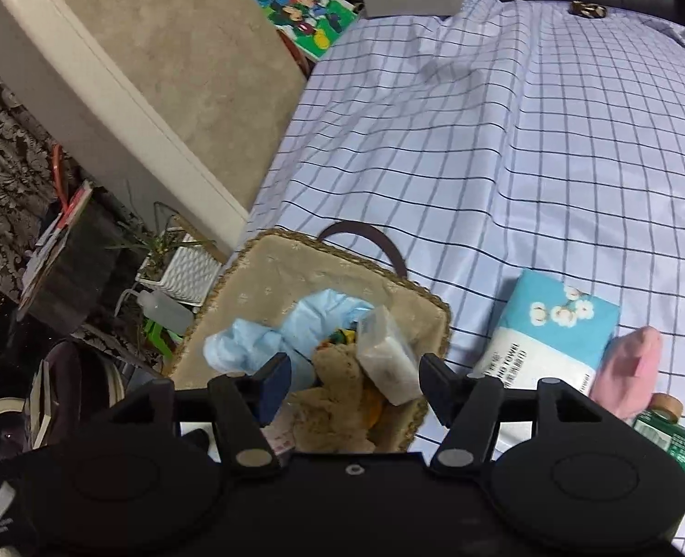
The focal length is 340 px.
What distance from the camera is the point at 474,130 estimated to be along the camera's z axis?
34.4 centimetres

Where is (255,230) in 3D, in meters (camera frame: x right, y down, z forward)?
(-0.113, -0.063, 0.436)

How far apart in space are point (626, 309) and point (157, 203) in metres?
0.674

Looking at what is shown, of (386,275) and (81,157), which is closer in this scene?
(386,275)

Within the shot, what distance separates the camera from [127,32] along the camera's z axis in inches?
12.77

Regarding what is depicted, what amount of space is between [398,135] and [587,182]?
0.241m

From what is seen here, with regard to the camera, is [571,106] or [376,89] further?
[376,89]

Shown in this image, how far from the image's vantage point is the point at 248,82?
53.1 centimetres

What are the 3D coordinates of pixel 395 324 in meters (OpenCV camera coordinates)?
(0.041, 0.035, 0.263)

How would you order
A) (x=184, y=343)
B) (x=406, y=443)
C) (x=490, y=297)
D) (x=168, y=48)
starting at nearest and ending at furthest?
(x=406, y=443), (x=184, y=343), (x=490, y=297), (x=168, y=48)

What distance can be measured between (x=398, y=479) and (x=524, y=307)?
0.238 metres

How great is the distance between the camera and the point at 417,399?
224 millimetres

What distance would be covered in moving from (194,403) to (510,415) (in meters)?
0.087

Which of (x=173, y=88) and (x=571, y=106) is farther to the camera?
(x=173, y=88)

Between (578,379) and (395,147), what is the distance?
32.8 cm

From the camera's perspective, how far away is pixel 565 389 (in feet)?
0.247

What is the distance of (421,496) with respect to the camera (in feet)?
0.154

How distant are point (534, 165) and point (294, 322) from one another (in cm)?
31.1

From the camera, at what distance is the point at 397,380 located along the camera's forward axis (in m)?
0.218

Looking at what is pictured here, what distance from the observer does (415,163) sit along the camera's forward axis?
0.379 meters

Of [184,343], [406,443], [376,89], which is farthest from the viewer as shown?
[376,89]

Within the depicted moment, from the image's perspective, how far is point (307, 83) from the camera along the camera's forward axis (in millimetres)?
628

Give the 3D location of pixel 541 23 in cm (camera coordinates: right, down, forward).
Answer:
(39.8, -52.3, 46.4)
